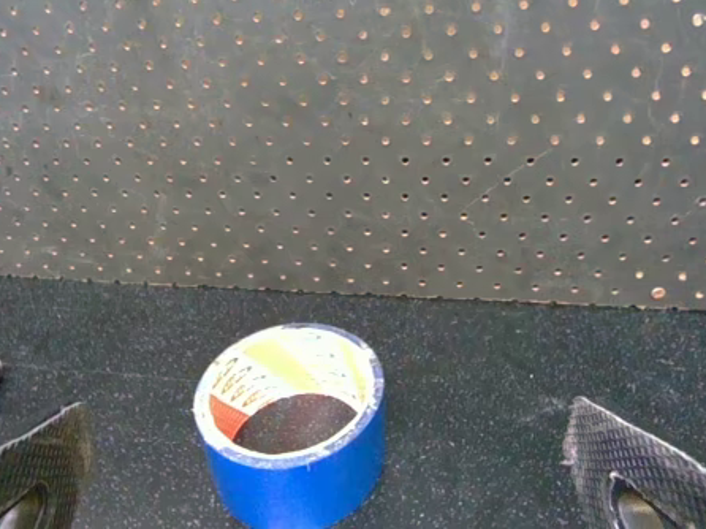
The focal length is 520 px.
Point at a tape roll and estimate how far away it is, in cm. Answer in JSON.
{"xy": [290, 388], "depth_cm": 30.2}
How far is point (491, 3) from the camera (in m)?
0.288
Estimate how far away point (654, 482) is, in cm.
7.3
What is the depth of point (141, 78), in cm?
34.5
